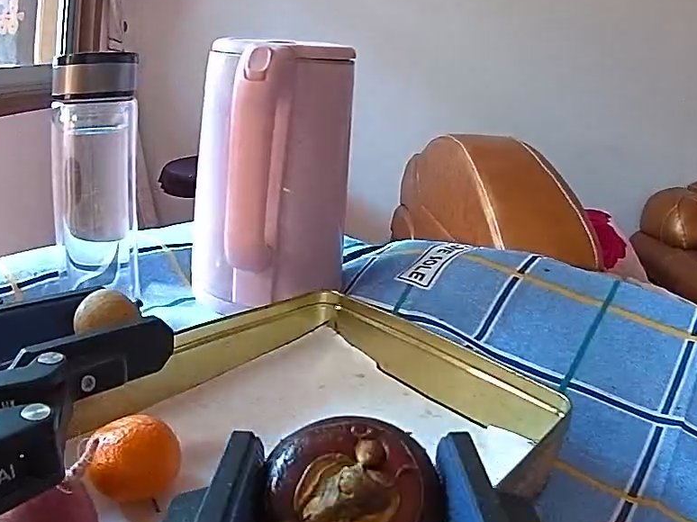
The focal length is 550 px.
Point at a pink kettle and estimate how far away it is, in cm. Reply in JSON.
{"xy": [272, 182], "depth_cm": 37.5}
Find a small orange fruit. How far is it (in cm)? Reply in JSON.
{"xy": [131, 458], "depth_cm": 22.8}
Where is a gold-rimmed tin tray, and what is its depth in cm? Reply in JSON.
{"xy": [457, 377], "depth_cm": 33.8}
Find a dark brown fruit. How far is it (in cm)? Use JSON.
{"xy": [351, 511], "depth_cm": 9.8}
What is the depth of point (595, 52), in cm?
220.7
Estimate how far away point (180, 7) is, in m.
2.214
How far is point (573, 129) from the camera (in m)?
2.357
